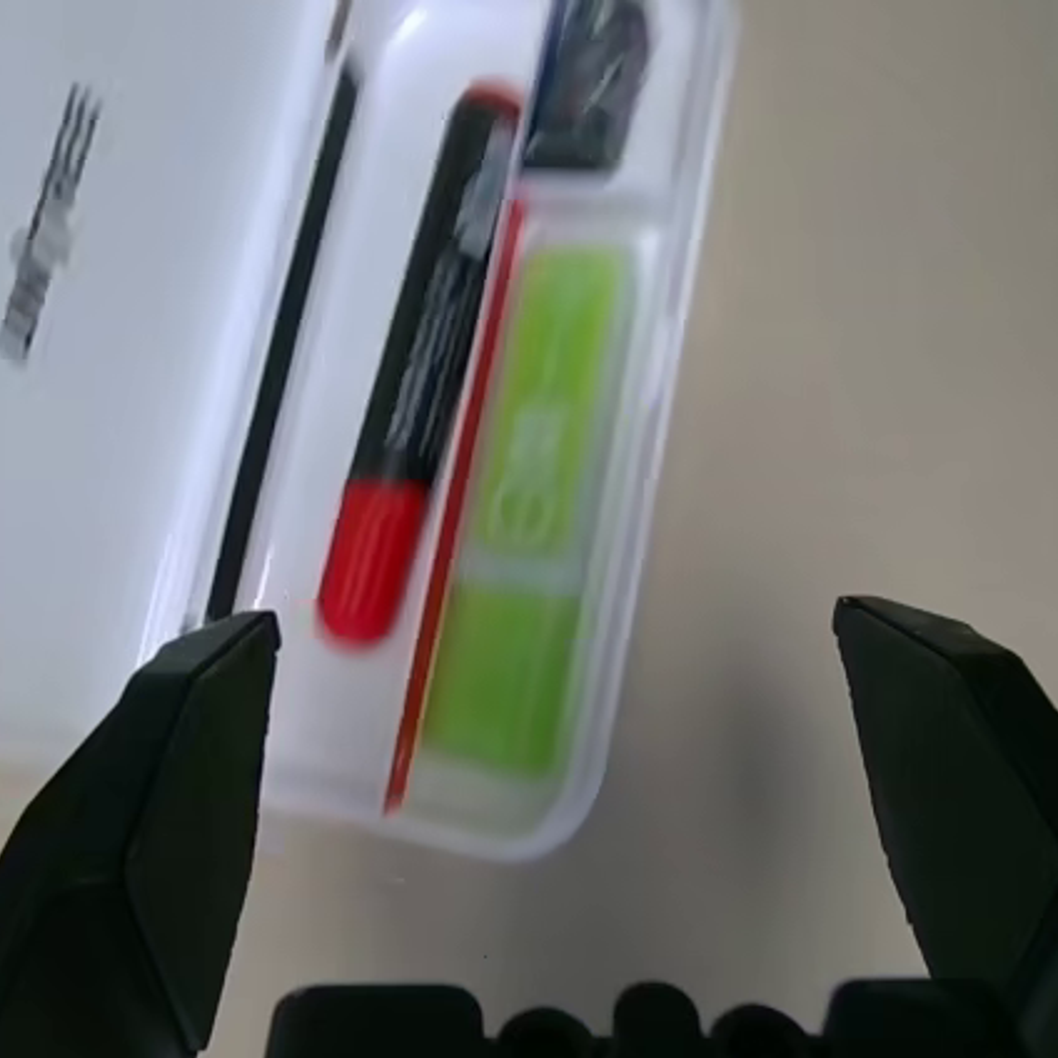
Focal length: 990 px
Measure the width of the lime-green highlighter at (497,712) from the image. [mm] Around 26 mm, I'd say.
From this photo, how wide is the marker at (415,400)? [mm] Roughly 17 mm.
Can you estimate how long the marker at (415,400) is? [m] Somewhere around 0.131 m.
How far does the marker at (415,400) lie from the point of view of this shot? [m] I'd estimate 0.202 m.
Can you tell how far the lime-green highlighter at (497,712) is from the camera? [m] The lime-green highlighter at (497,712) sits about 0.196 m away.
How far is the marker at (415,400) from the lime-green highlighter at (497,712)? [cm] About 6.6 cm apart.
